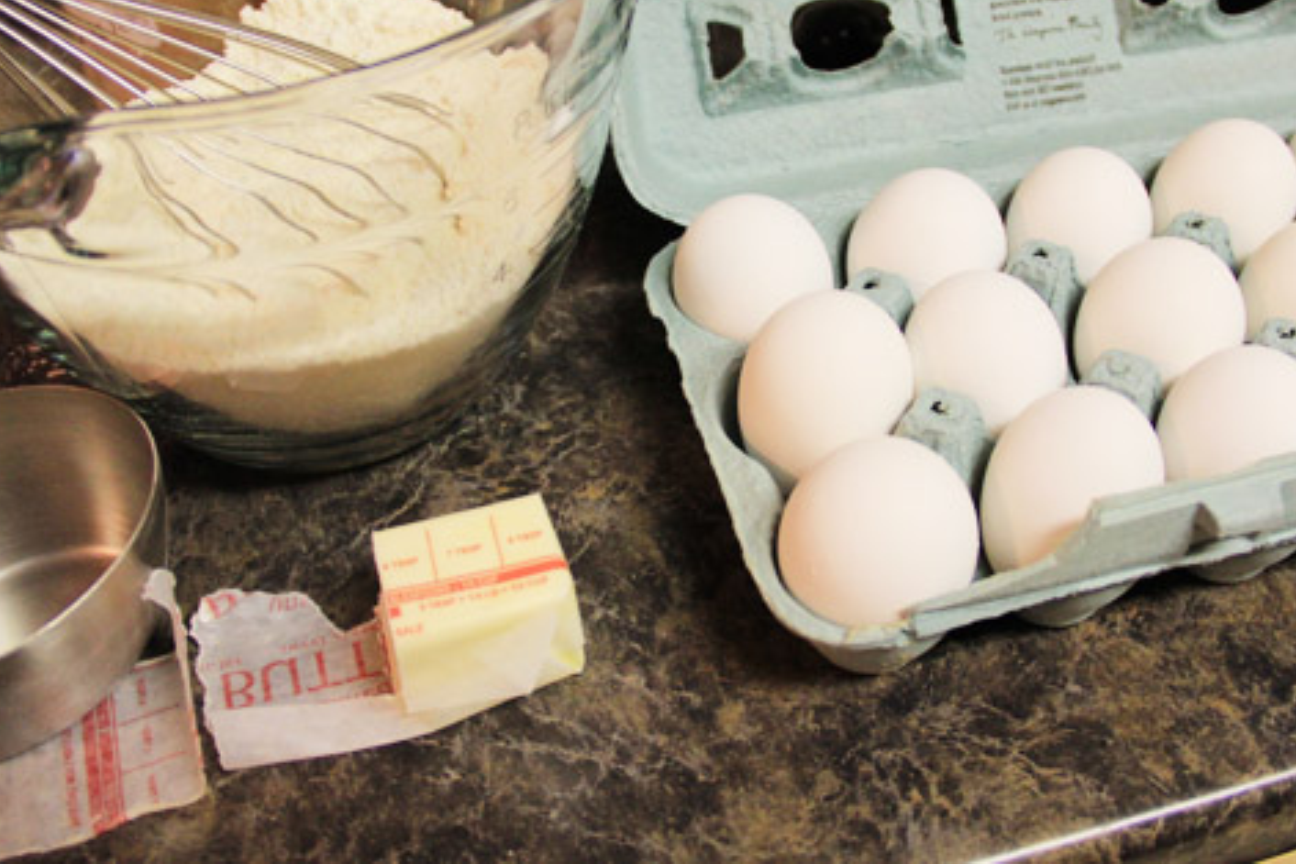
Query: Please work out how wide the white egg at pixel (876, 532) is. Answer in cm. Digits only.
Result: 4.5
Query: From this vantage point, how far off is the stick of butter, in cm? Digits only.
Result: 39.7
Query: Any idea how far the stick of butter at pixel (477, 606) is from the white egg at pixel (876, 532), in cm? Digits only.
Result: 8.9
